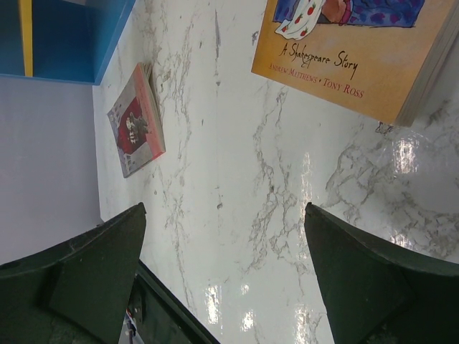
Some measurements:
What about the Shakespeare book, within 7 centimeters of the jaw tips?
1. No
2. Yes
1.
